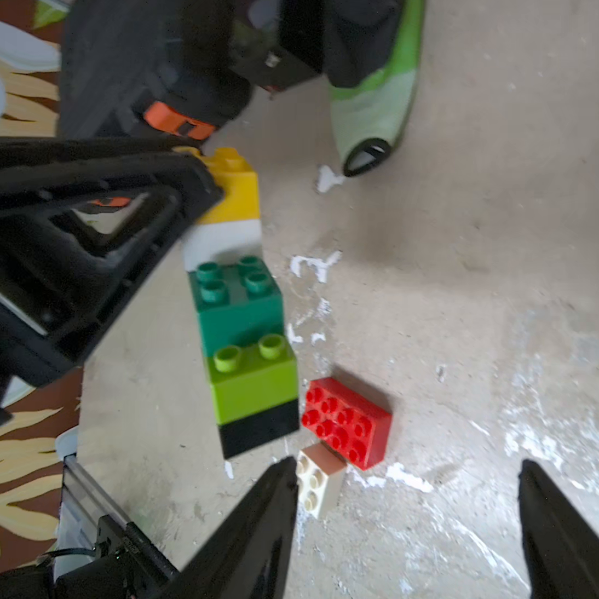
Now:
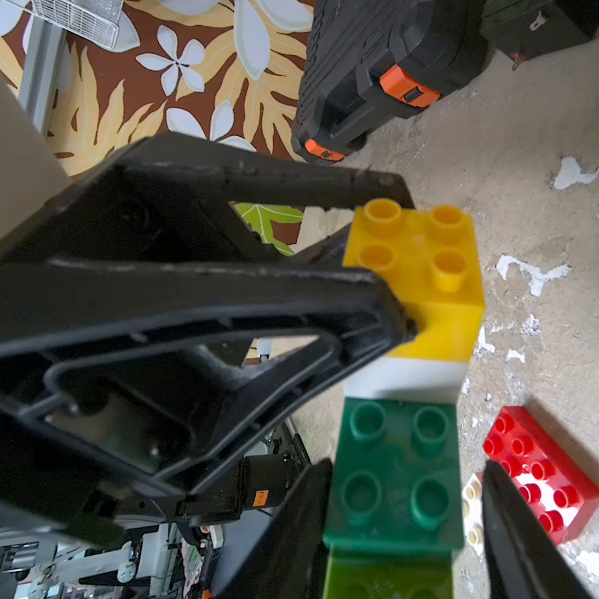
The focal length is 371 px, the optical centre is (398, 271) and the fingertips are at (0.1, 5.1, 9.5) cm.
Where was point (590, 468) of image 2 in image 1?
[379, 400]
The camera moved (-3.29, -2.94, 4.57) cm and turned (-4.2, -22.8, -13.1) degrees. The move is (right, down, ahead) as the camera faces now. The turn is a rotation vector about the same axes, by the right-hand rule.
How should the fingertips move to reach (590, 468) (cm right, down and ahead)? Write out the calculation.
Same point in image 1: (379, 400)
Lens distortion: small
Without the rotation = (379, 400) rotated by (4.2, 22.8, 13.1) degrees = (502, 385)
Parallax in x = 502 - 590 = -88 px
Pixels from centre = 502 - 398 = 104 px
Depth = (focal length * move right - pixels from centre * move ahead) / parallax = (371 * (-3.29) - 104 * 4.57) / (-88) = (-1220.59 - 475.28) / (-88) = -1695.87 / (-88) = 19.3 cm
Right of the camera ≈ 10.0 cm
Down from the camera ≈ 9.6 cm
Offset = (right, down, depth) - fingertips = (10.0, 9.6, 19.3) - (0.1, 5.1, 9.5) = (9.9, 4.5, 9.8) cm
Between the fingers? no
